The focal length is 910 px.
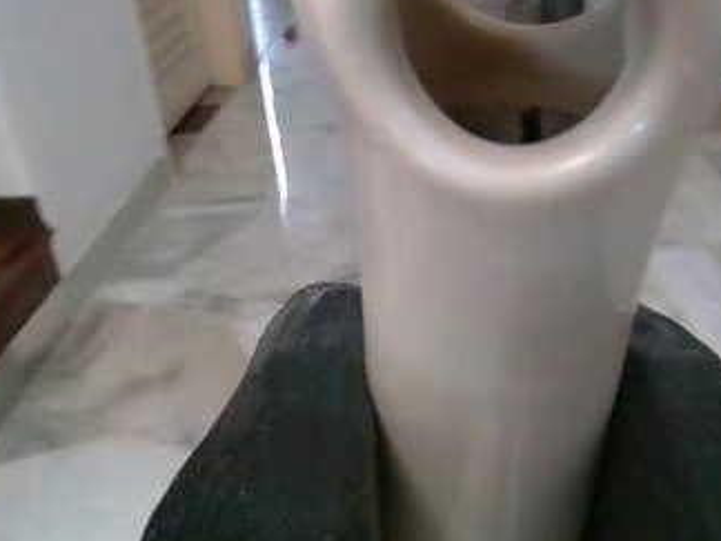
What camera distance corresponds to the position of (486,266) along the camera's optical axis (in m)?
0.06

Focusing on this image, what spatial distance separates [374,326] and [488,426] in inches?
0.45

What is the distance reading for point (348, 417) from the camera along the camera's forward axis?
7.1cm

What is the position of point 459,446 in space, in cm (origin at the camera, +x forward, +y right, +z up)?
(7.0, 0.8, -1.4)

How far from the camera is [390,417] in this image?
73 mm

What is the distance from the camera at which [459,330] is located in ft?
0.21

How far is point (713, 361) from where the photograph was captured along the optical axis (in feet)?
0.27

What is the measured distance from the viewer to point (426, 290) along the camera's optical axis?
63mm

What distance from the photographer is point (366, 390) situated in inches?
2.91

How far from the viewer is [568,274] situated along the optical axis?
61 millimetres

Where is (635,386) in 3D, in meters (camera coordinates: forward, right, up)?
(0.078, 0.024, -0.010)

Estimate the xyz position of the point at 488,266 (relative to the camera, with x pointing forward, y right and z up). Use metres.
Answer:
(0.060, 0.009, 0.000)

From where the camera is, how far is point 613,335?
6.7cm
